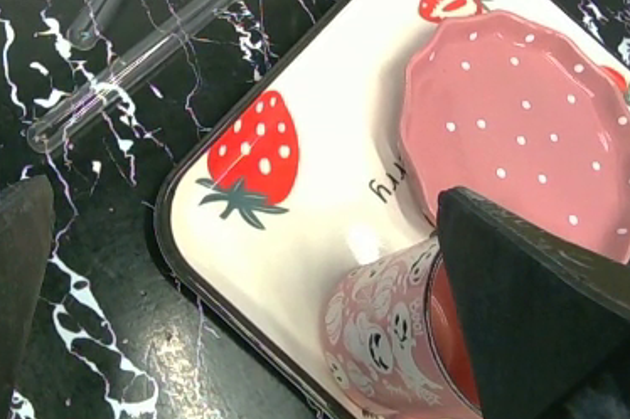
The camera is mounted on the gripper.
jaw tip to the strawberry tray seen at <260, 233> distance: 9.4 inches.
